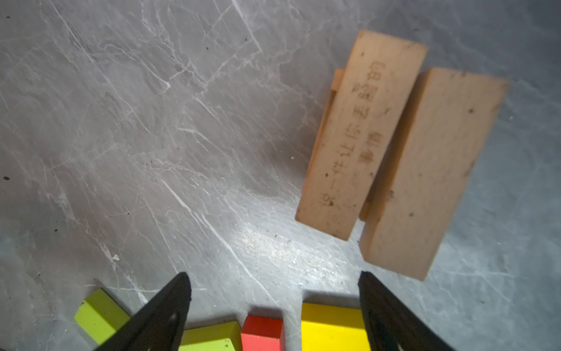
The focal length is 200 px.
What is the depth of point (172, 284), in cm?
8.3
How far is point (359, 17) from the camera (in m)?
0.11
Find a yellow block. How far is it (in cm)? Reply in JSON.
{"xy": [334, 330], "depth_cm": 12.6}
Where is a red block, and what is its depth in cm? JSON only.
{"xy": [261, 330], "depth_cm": 14.4}
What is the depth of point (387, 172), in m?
0.08
